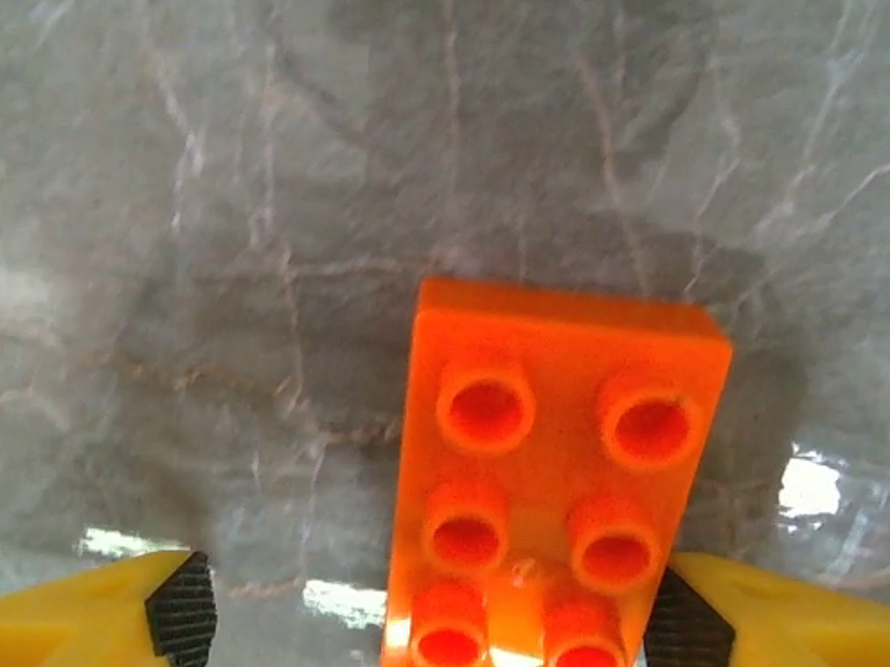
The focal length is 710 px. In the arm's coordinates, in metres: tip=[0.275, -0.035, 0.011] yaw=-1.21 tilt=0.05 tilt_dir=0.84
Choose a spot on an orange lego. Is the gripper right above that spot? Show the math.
Orange lego: pixel (545, 520)
Spot straight below the gripper: (428, 585)
Offset right in the image ≈ 0.013 m
Offset up in the image ≈ 0.018 m
Image right, in the arm's axes = (cos(yaw), sin(yaw)) = (cos(-1.21), sin(-1.21)) = (0.353, -0.936)
Image up, in the arm's axes = (-sin(yaw), cos(yaw)) = (0.936, 0.353)
Move = offset right × image right + offset up × image up = 0.013 × (0.353, -0.936) + 0.018 × (0.936, 0.353) = (0.021, -0.006) m
Goal = tip + move = (0.275, -0.035) + (0.021, -0.006) = (0.296, -0.041) m
Distance to move = √(0.021² + (-0.006)²) = 0.022 m
Lined up (within 0.02 m)? 0.022 ≥ 0.02, so no
